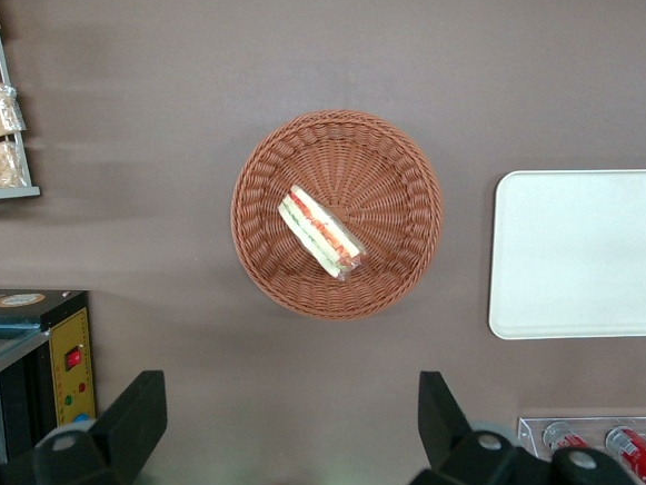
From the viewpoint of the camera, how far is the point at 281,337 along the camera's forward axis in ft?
2.248

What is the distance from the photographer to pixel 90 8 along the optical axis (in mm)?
596

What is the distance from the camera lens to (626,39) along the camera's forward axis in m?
0.611

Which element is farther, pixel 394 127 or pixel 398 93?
pixel 398 93

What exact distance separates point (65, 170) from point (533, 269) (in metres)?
0.725

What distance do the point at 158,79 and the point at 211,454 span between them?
23.51 inches

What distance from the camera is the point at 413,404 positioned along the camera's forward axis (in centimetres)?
70.8

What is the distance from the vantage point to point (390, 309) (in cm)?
67.9

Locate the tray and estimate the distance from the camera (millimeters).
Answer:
(593, 255), 666 millimeters

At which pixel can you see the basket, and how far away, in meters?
[403, 255], 0.638 meters

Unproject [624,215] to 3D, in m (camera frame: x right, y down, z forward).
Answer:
(0.465, -0.042, 0.655)

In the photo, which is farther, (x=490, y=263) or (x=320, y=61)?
(x=490, y=263)

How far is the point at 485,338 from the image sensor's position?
0.690 m

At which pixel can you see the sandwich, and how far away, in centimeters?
[320, 235], 56.1 centimeters

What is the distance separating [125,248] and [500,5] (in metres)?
0.654

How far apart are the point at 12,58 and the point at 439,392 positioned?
0.735m

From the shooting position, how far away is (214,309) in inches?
26.59

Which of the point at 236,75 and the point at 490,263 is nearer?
the point at 236,75

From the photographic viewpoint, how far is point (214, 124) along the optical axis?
2.052ft

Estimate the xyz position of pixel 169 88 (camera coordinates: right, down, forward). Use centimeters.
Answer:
(-22.0, -22.1, 61.6)
